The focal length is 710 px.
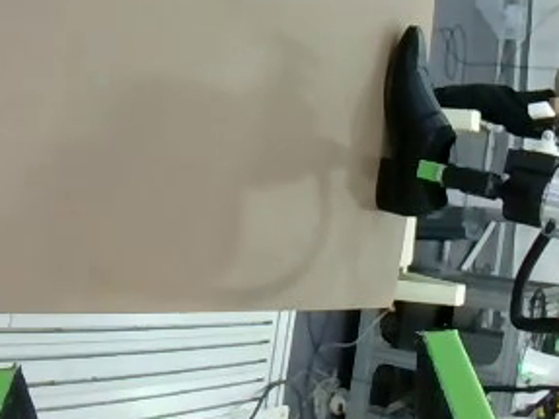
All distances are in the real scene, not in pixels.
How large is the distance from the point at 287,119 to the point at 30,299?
1.243 feet

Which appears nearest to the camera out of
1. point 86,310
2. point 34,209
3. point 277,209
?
point 34,209

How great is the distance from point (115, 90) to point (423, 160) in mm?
496

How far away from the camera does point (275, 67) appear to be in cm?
77.3

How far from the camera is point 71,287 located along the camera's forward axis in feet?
1.885

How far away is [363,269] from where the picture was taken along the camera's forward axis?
100.0 centimetres

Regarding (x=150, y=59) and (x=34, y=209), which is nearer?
(x=34, y=209)

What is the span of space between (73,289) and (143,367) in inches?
11.87

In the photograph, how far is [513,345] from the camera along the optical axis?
2.314 metres

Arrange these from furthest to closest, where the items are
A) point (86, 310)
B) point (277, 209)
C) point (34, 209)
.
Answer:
point (277, 209)
point (86, 310)
point (34, 209)

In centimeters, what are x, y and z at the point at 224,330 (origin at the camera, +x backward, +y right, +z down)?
(-97.5, -7.4, 16.8)

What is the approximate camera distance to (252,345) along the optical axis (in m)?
1.028

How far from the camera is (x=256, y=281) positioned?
0.789 m

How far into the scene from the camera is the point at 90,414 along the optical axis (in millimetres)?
786

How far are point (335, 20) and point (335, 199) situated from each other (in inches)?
8.97

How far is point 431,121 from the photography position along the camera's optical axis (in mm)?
960

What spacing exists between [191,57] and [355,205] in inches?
14.83

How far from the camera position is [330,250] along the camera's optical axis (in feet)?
2.998

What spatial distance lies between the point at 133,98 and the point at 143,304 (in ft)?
0.630

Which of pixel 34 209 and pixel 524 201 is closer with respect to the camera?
pixel 34 209

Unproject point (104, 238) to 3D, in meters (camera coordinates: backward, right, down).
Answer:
(-0.600, -0.151, 0.026)

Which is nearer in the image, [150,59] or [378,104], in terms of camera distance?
[150,59]

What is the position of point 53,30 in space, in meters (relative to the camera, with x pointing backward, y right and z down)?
(-0.527, -0.177, -0.141)
